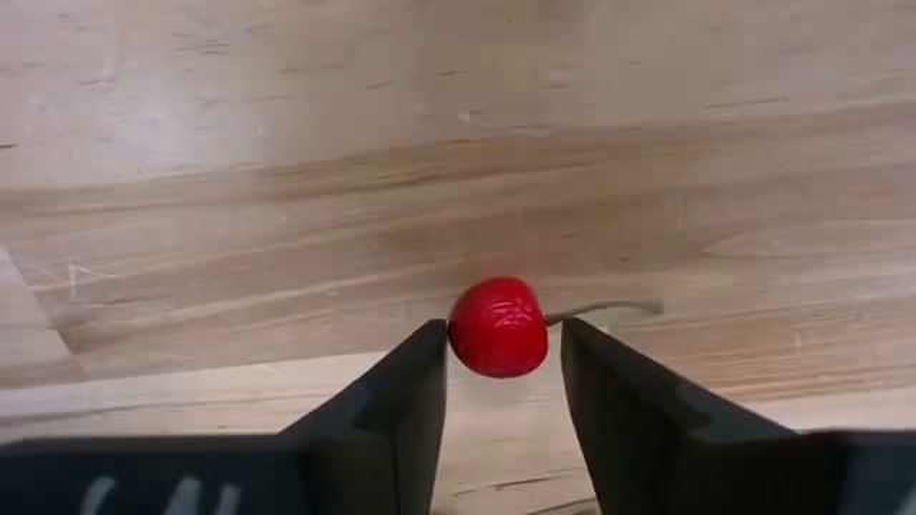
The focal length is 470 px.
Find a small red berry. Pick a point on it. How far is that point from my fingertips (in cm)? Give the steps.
Where the fingertips would meet: pixel (513, 339), depth ≈ 10.9 cm
Small red berry: pixel (497, 328), depth ≈ 10.3 cm
Forward = object depth - fingertip depth = 10.3 - 10.9 = -0.6 cm
Right of the fingertips ≈ -0.4 cm
Down from the fingertips ≈ -0.3 cm
Total distance = sqrt(forward^2 + right^2 + down^2) = sqrt((-0.6)^2 + (-0.4)^2 + (-0.3)^2) = 0.8 cm
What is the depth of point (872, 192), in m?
0.107
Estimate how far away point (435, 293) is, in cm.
11.7
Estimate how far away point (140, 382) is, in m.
0.129
